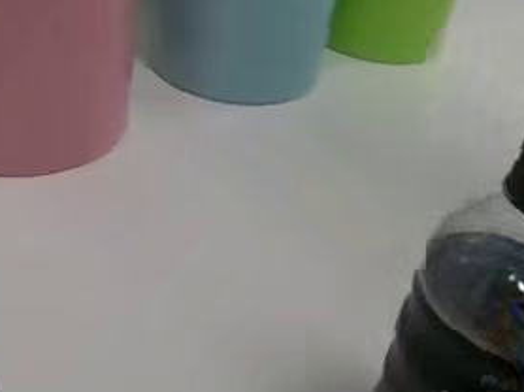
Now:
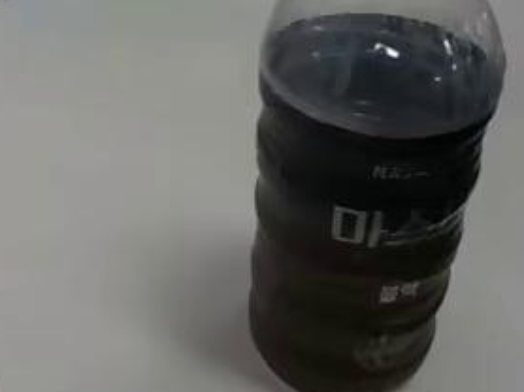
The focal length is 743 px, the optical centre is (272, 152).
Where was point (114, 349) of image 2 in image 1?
out of view
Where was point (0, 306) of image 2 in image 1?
[166, 366]
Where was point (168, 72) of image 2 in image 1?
[349, 208]
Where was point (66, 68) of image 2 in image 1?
[267, 180]
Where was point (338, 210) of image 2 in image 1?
out of view
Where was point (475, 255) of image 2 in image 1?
out of view
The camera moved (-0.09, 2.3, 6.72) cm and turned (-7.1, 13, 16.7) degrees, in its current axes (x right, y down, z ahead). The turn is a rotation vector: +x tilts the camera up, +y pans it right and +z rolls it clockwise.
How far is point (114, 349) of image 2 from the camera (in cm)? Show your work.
Same point in image 1: out of view, so can't triangulate
Estimated depth ≈ 27.1 cm
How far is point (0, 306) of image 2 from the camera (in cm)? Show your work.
Same point in image 1: (166, 366)
Lens distortion: small
Without the rotation = (166, 366) rotated by (7.1, -13, -16.7) degrees = (49, 325)
Disparity in x = 49 − 0 = 49 px
Pixels from centre = 49 − 272 = -223 px
Depth = (focal length × move right − pixels from centre × move ahead) ÷ disparity = (743 × (-0.09) − (-223) × 6.72) ÷ 49 = (-66.87 − (-1498.56)) ÷ 49 = 1431.69 ÷ 49 = 29.2 cm
